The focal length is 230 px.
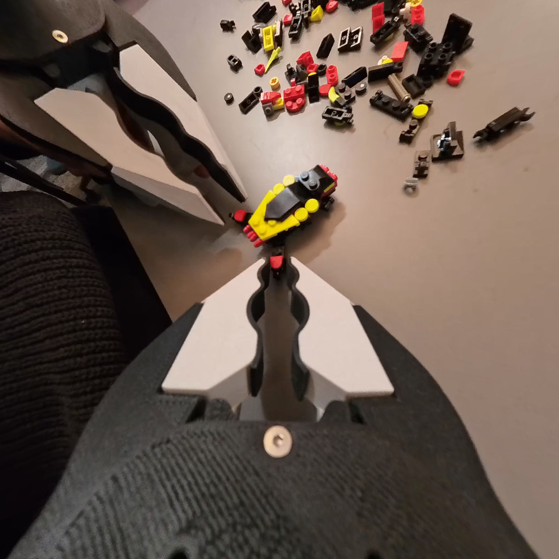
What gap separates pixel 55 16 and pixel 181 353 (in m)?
0.176

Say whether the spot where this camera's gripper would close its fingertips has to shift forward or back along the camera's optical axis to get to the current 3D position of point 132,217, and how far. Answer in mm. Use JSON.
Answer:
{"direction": "forward", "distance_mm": 56}

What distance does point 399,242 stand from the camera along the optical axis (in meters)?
0.140

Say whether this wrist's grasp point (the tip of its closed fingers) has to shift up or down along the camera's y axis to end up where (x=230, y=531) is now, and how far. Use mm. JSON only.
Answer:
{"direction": "down", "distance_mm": 56}

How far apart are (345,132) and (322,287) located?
12.7 cm

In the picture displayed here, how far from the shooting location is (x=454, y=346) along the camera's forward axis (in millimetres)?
121

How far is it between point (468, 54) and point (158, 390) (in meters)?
0.249

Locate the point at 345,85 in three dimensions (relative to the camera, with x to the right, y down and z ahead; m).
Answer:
(0.047, -0.139, 0.168)

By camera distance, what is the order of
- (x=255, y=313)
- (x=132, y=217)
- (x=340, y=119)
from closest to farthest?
(x=255, y=313)
(x=340, y=119)
(x=132, y=217)

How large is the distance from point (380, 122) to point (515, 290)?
12.9cm

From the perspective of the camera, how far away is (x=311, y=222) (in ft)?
0.515

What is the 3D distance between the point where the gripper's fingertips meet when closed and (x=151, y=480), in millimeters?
123

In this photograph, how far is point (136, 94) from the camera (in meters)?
0.132

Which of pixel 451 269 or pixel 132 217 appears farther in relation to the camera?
pixel 132 217

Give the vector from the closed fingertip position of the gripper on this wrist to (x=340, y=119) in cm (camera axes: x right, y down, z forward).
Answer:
(4.2, -9.6, 1.0)

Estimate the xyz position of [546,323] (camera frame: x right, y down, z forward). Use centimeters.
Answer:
(12.8, 2.1, 11.2)

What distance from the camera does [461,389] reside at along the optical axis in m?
0.117

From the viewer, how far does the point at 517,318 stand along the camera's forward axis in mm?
116

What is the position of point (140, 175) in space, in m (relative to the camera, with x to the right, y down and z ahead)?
(-0.075, -0.056, 0.127)

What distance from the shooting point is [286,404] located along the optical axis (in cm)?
13.9

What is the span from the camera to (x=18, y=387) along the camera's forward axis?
0.118 m

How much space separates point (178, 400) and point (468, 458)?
0.068 meters

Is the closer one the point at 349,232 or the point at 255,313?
the point at 255,313

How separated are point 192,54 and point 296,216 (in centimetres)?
22.7

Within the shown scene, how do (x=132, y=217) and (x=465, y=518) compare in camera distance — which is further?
(x=132, y=217)

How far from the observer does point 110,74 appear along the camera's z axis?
13.5cm

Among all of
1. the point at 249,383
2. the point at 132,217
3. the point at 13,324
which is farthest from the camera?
the point at 132,217
